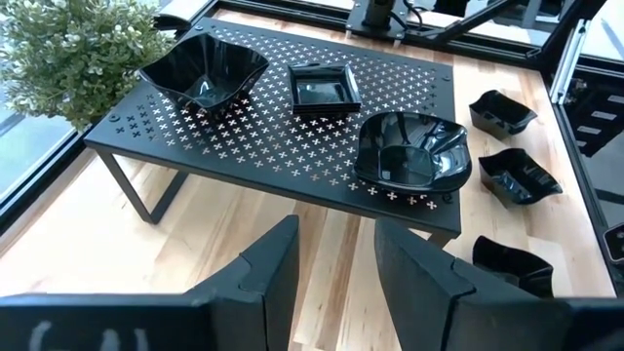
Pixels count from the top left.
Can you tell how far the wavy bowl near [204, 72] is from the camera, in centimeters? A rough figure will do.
Roughly 32 cm.
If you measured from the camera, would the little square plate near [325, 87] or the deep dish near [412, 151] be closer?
The deep dish, it seems.
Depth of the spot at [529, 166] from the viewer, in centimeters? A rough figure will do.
That's 45 cm.
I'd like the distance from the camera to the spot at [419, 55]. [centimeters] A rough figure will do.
I'd say 67 cm.
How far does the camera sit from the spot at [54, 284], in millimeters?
Roughly 338 mm.
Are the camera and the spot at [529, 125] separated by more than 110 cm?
no
